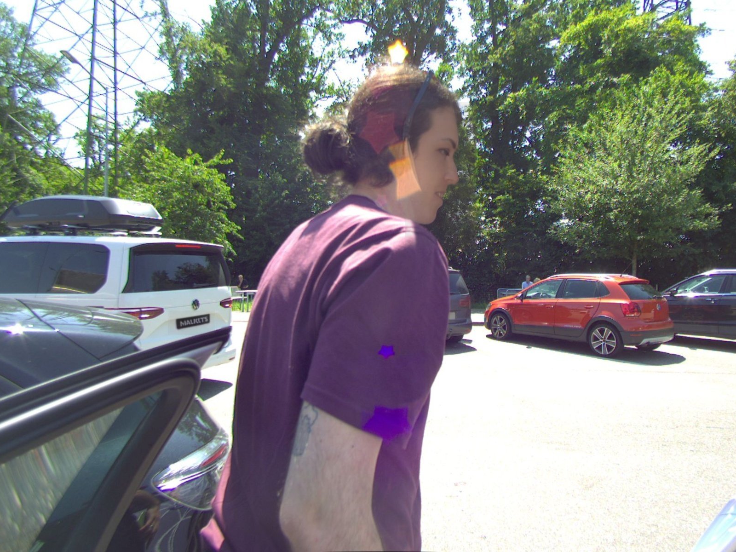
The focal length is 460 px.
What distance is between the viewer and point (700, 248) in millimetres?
18601

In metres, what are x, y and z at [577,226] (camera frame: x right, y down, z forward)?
(8.89, -1.86, 17.09)

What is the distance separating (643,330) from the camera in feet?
24.8

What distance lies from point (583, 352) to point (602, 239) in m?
11.3

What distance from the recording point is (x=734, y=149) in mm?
19704

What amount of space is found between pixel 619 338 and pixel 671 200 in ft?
31.8

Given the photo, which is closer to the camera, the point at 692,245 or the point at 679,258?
the point at 692,245

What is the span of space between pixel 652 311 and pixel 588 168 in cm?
1179

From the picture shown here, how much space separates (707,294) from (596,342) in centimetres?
308

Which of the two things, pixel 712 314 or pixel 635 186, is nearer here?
pixel 712 314

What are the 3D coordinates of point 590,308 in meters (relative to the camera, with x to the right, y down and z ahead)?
(4.54, 0.59, 8.27)

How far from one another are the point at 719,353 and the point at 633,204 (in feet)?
29.5

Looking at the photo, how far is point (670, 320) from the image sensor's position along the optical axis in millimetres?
7821

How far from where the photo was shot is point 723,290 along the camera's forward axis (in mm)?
8756

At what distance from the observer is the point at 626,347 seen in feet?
25.4

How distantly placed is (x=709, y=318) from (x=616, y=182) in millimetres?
7793

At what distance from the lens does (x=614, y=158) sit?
17.4 meters

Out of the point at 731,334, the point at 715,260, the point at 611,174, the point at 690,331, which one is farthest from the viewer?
the point at 715,260

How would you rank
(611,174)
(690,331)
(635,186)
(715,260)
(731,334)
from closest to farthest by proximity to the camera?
(731,334) → (690,331) → (635,186) → (611,174) → (715,260)

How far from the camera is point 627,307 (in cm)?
769

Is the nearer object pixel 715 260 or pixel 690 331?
pixel 690 331

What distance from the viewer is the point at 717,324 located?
28.8 ft

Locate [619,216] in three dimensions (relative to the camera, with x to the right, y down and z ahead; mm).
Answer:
(9668, -2050, 15592)
